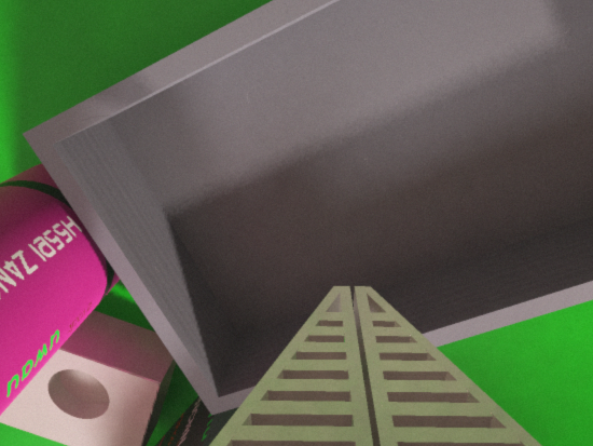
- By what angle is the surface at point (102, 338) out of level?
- approximately 90 degrees
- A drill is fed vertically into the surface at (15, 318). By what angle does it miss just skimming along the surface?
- approximately 0 degrees
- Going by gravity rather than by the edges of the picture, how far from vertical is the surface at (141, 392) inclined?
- approximately 90 degrees
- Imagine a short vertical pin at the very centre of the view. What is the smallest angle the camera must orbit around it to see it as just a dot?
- approximately 25 degrees
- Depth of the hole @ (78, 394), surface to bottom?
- approximately 0.3 inches
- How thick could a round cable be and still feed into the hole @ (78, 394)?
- approximately 1.0 inches
